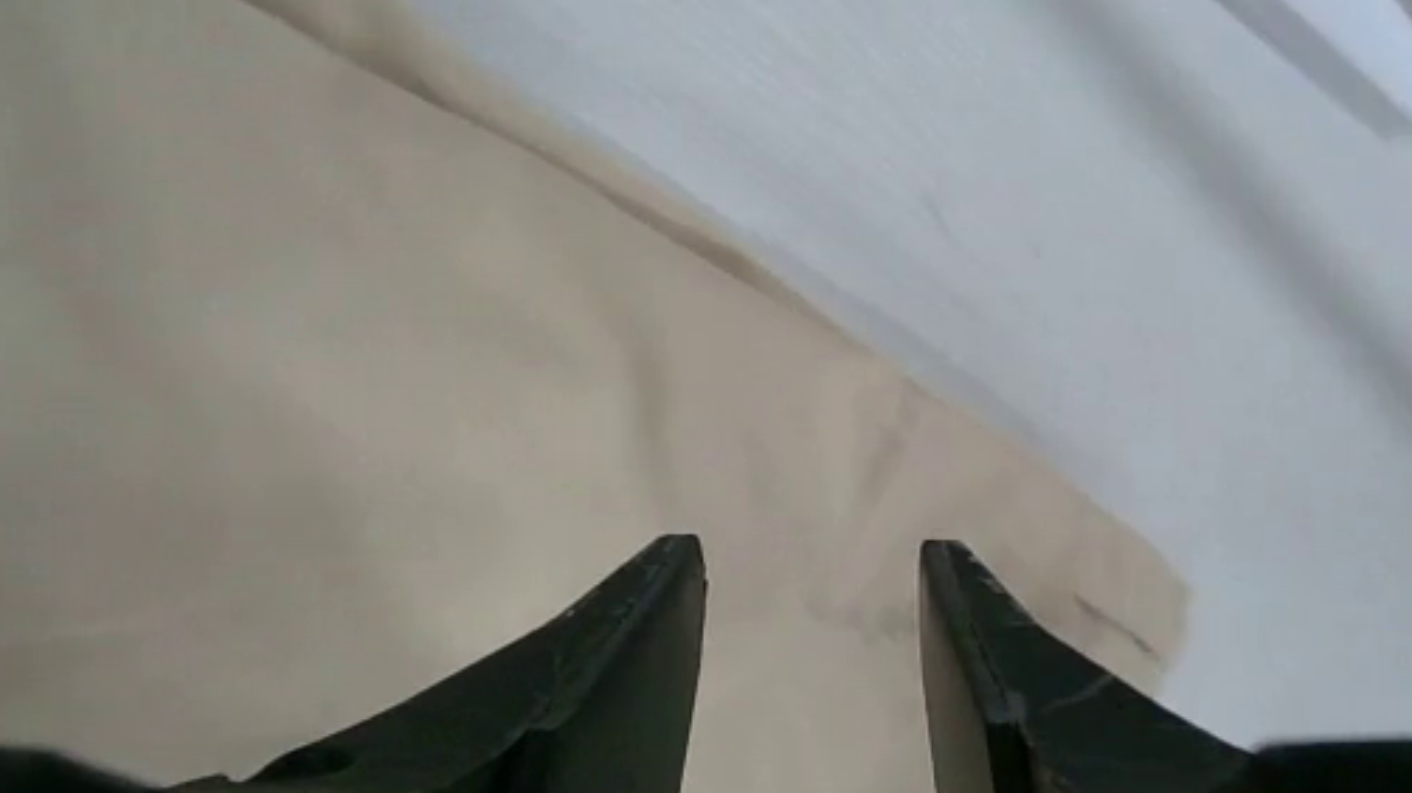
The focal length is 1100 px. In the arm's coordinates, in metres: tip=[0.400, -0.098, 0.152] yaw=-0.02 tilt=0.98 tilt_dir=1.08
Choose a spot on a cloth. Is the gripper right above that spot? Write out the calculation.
Cloth: pixel (299, 372)
Where the gripper would land: (527, 487)
Gap right in the picture ≈ -0.048 m
Gap up in the picture ≈ 0.027 m
Picture right, in the arm's axes = (cos(yaw), sin(yaw)) = (cos(-0.02), sin(-0.02)) = (1.000, -0.020)
Picture up, in the arm's axes = (-sin(yaw), cos(yaw)) = (0.020, 1.000)
Move = gap right × picture right + gap up × picture up = -0.048 × (1.000, -0.020) + 0.027 × (0.020, 1.000) = (-0.047, 0.028) m
New position = tip + move = (0.400, -0.098) + (-0.047, 0.028) = (0.353, -0.070) m
Length of the move = √((-0.047)² + 0.028²) = 0.055 m
Lined up (within 0.02 m)? 0.055 ≥ 0.02, so no
